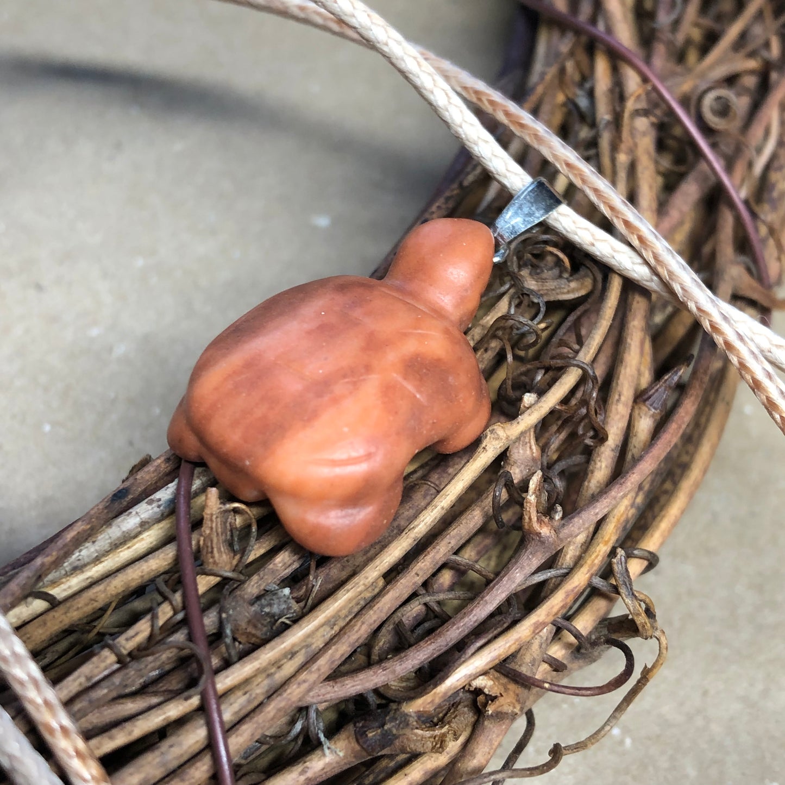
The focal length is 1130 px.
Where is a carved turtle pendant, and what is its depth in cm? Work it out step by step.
Position in the image: (344, 388)
Edge pixels: (231, 491), (492, 256)
Size in pixels = sqrt((492 - 231)**2 + (491 - 256)**2) = 351 px
Real size ~ 2.4 cm
Depth = focal length * real size / size in pixels = 1130 * 2.4 / 351 = 7.7 cm
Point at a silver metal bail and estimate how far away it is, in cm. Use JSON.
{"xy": [523, 214], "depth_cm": 9.0}
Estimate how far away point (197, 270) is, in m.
0.12
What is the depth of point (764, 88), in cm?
10.8
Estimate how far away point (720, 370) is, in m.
0.10
